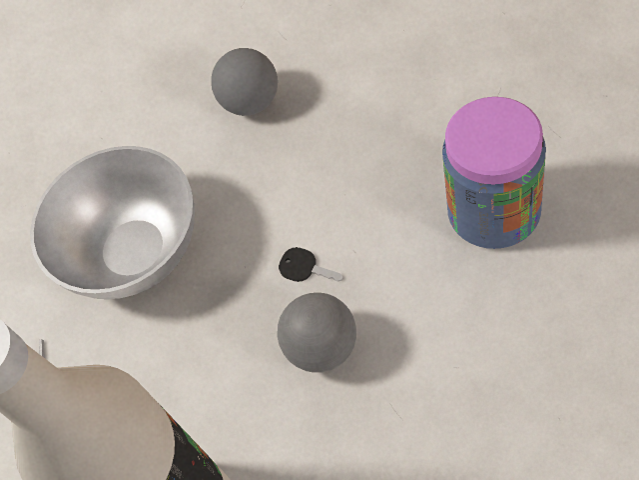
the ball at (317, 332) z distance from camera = 627mm
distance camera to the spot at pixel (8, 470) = 674mm
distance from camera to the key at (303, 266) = 712mm
